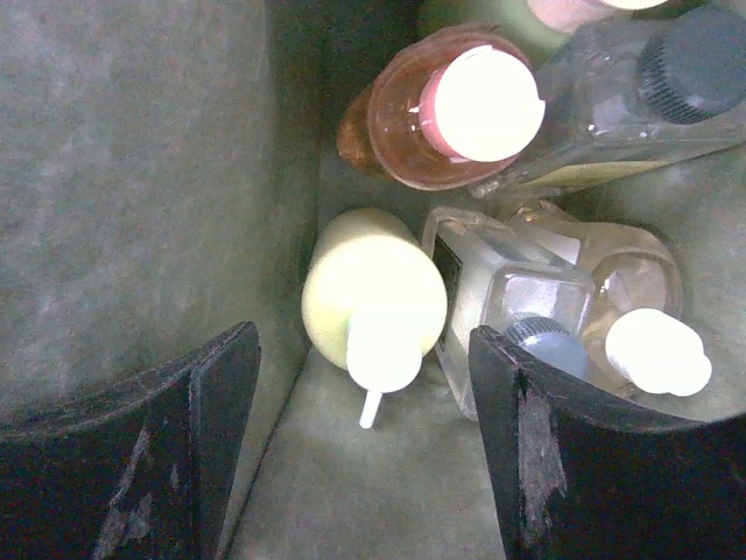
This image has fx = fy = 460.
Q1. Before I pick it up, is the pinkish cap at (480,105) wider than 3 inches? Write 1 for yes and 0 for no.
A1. 0

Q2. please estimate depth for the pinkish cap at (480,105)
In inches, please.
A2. Approximately 4.9 inches.

